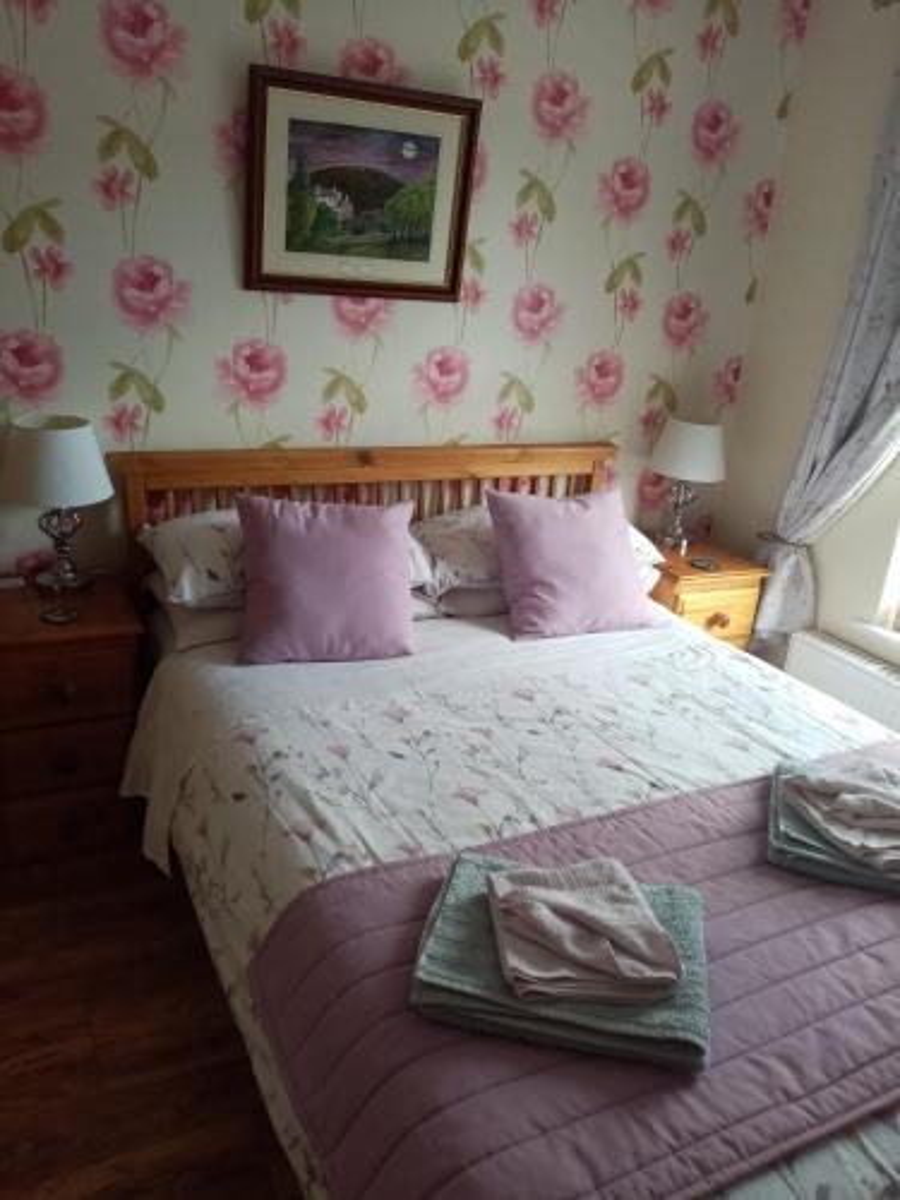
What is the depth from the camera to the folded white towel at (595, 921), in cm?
138.0
